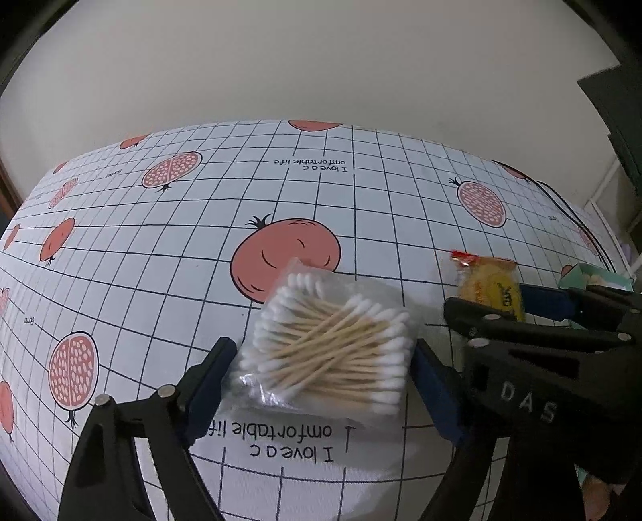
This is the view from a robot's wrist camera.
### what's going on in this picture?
a black gripper is reaching around a clear plastic bag of cotton swabs on a white grid cloth printed with red fruit, with a small yellow and red packet off to the right.

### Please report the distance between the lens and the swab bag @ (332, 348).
9.9 cm.

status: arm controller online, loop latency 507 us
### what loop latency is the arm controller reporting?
it's reporting 507 us.

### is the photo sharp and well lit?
it's fairly clear with soft, even light, though a bit dim toward the edges.

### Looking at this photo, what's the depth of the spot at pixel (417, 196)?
19.8 cm.

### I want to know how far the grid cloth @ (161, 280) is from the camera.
14.2 cm.

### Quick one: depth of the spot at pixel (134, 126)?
26.6 cm.

